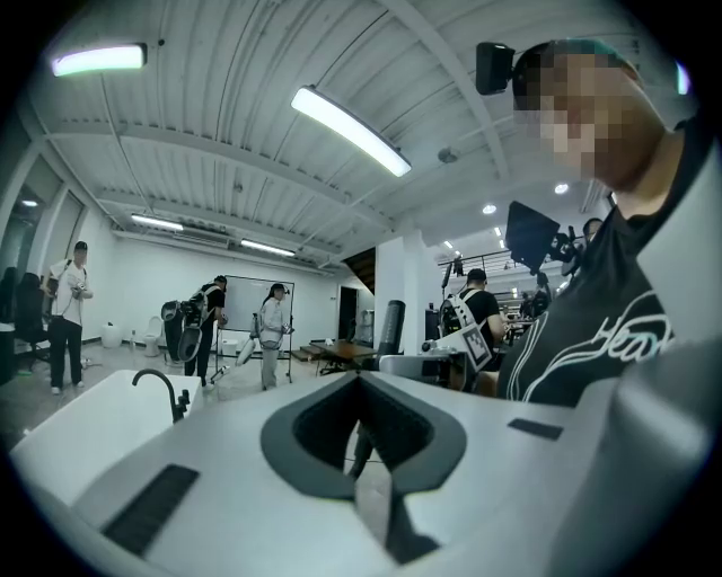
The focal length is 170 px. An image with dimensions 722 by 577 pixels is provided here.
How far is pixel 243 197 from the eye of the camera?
2.150 meters

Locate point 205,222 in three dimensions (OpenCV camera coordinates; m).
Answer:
(-3.146, -1.372, 2.663)

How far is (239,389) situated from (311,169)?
3.061m

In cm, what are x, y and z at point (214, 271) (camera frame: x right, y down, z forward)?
(-345.0, -43.2, 335.3)

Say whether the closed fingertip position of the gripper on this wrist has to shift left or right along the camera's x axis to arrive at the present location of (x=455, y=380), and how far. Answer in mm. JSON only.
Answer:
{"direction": "right", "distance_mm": 119}

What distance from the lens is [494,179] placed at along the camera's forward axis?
1.567 metres

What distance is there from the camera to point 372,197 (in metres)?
2.263

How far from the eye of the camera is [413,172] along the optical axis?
1.741 meters

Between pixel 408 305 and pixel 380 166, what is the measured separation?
6.010 ft

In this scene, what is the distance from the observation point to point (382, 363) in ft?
0.600

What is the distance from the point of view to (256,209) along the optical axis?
8.035ft

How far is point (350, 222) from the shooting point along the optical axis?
9.707 feet

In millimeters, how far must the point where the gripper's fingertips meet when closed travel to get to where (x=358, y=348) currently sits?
2286

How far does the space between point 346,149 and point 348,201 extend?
0.766 m

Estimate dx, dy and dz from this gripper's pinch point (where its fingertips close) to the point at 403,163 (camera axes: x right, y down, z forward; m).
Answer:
(0.394, -1.189, 1.201)

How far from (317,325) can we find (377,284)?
99.31 inches

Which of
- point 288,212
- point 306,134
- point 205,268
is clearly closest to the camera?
point 306,134

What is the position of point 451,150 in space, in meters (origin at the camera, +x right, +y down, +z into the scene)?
(0.770, -1.153, 1.073)

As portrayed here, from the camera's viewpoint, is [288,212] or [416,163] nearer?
[416,163]

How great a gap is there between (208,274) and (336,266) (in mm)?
3429

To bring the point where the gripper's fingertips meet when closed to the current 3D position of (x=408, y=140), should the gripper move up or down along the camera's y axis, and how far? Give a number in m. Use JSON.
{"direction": "up", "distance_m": 1.507}

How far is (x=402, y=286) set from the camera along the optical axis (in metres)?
2.938

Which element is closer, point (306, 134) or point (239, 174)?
point (306, 134)

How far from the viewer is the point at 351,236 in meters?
3.472

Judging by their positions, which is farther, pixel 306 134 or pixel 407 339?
pixel 407 339

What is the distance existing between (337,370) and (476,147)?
381.5 centimetres

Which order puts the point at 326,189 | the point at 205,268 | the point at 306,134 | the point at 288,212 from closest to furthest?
the point at 306,134, the point at 326,189, the point at 288,212, the point at 205,268
